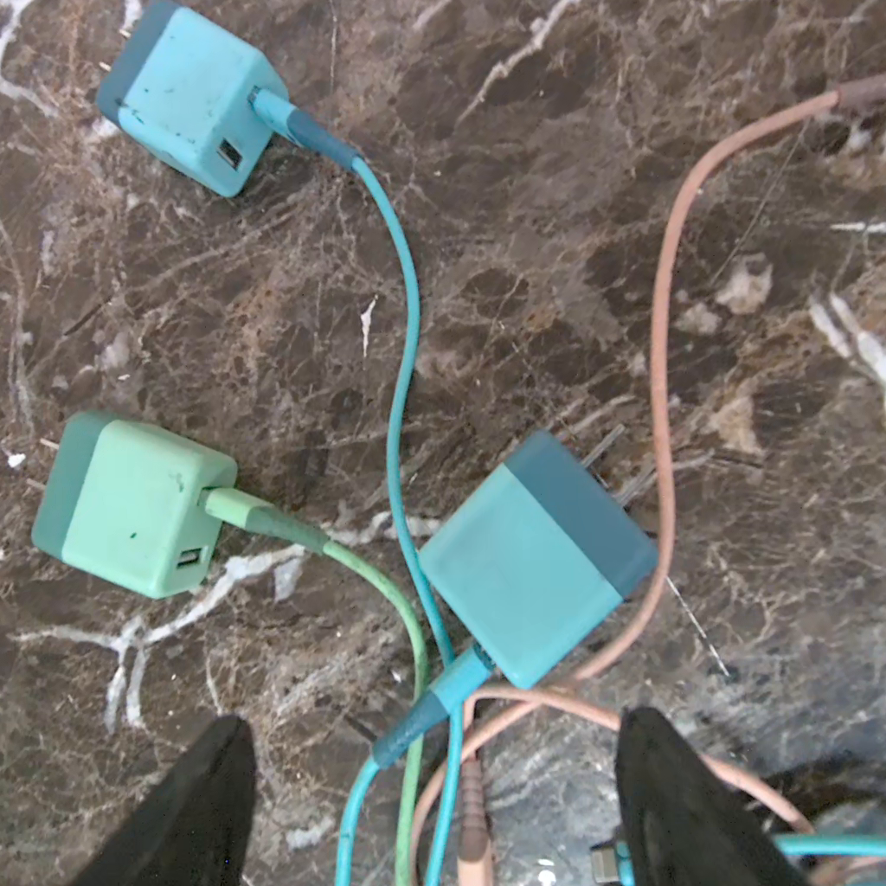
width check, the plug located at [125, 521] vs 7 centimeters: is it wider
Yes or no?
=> No.
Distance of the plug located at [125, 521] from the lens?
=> 16.5 centimeters.
